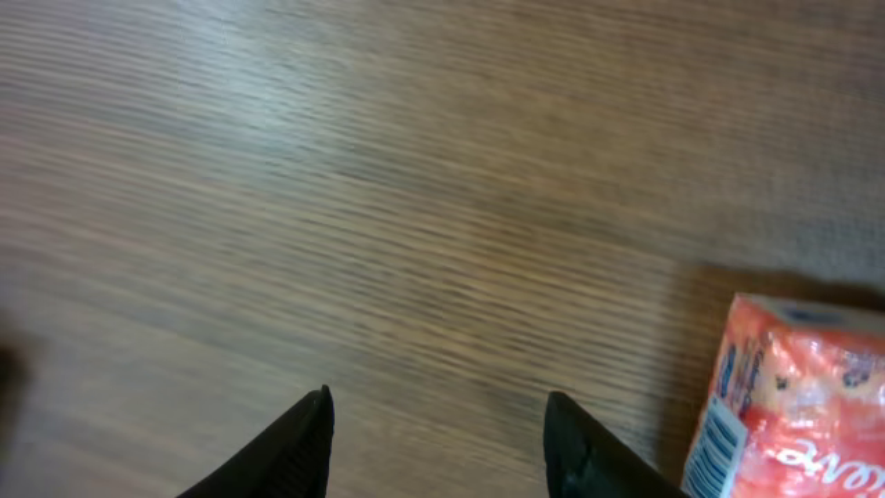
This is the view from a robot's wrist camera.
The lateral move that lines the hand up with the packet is 0.077 meters to the right.
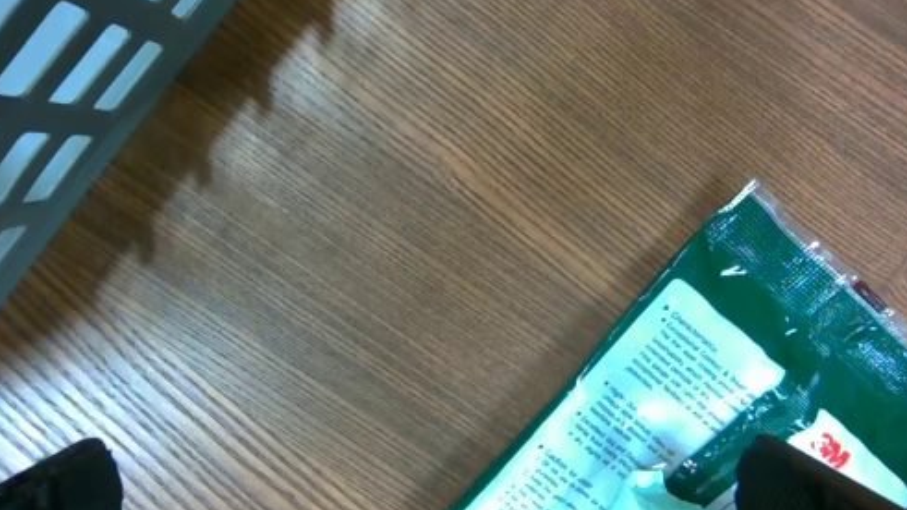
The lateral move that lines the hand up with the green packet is 0.121 meters to the right.
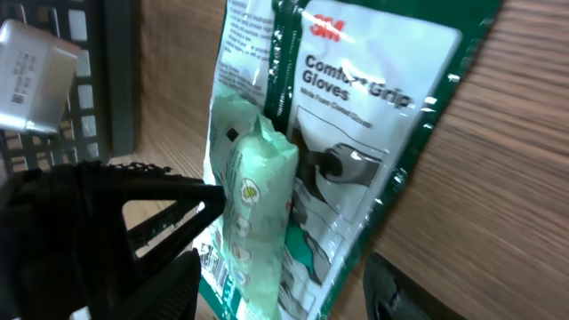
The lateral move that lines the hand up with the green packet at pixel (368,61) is 0.034 meters to the right.
